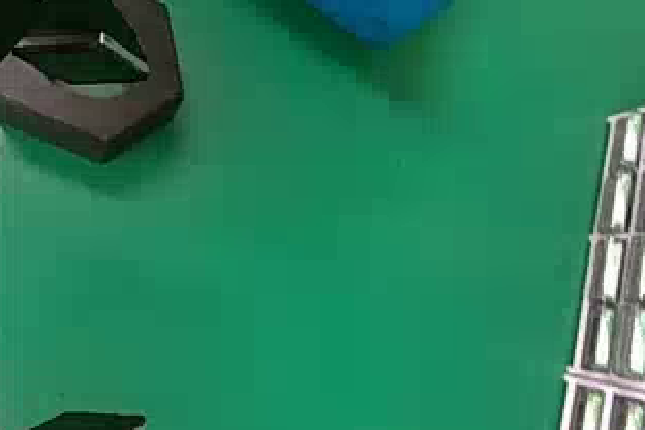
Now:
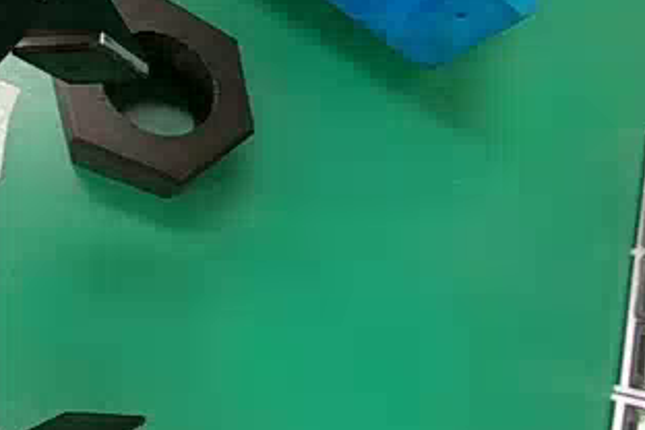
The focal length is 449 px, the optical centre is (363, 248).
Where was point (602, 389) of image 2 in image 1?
[555, 371]
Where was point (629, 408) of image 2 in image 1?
[579, 388]
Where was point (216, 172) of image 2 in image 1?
[154, 141]
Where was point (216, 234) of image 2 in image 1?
[153, 202]
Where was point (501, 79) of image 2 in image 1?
[455, 62]
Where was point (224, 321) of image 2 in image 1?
[160, 287]
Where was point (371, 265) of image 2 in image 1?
[315, 239]
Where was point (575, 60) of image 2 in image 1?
[534, 48]
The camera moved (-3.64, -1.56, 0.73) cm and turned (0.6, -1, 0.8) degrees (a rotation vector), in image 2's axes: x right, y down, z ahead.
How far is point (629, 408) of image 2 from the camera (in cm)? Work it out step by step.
Same point in image 1: (579, 388)
Lens distortion: small
Corrected for the turn = (579, 388) rotated by (-0.6, 1, -0.8) degrees = (591, 391)
Parallax in x = 591 - 629 = -38 px
Pixels from centre = 591 - 363 = 228 px
Depth = (focal length × move right - pixels from centre × move ahead) / parallax = (449 × (-3.64) - 228 × 0.73) / (-38) = (-1634.36 - 166.44) / (-38) = -1800.8 / (-38) = 47.4 cm
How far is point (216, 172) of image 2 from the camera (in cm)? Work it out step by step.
Same point in image 1: (154, 141)
Lens distortion: small
Corrected for the turn = (154, 141) rotated by (-0.6, 1, -0.8) degrees = (163, 150)
Parallax in x = 163 - 216 = -53 px
Pixels from centre = 163 - 363 = -200 px
Depth = (focal length × move right - pixels from centre × move ahead) / parallax = (449 × (-3.64) - (-200) × 0.73) / (-53) = (-1634.36 - (-146)) / (-53) = -1488.36 / (-53) = 28.1 cm
